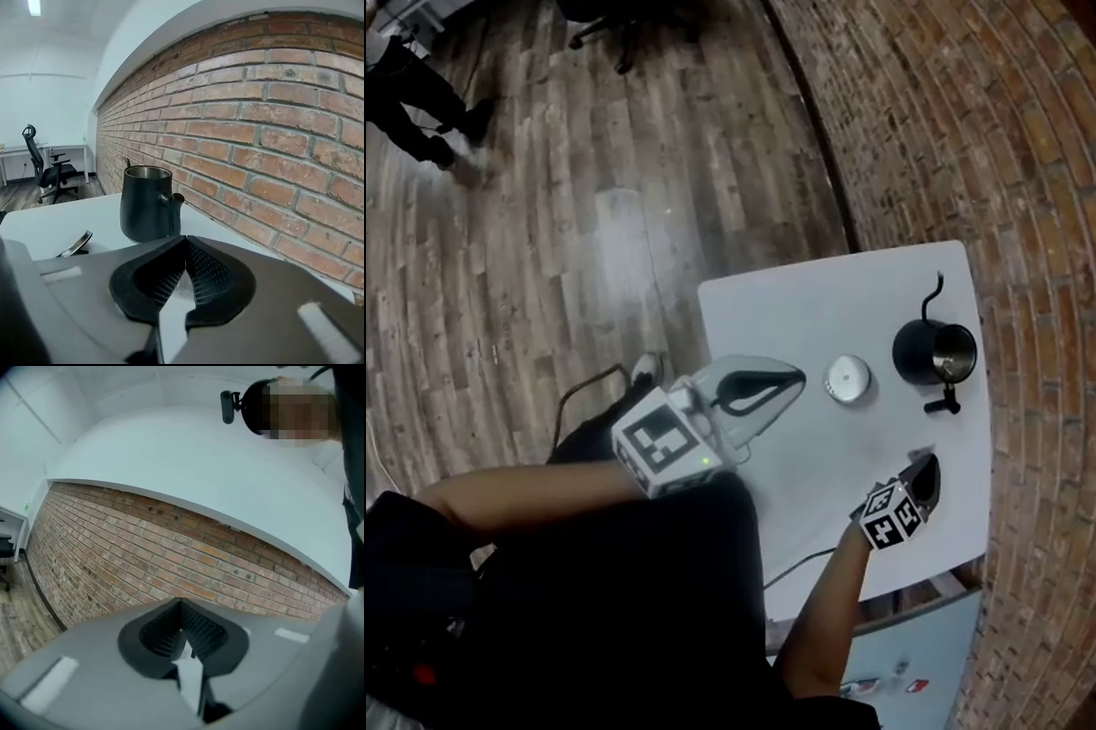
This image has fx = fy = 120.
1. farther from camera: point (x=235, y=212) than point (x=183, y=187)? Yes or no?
No
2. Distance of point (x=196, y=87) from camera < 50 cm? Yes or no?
Yes
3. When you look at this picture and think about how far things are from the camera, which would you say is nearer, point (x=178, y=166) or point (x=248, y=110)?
point (x=248, y=110)
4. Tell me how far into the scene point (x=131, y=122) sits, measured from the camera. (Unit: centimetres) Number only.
73.8
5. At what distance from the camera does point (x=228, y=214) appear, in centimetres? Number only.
32.5
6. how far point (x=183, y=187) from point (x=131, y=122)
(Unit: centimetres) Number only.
62.7
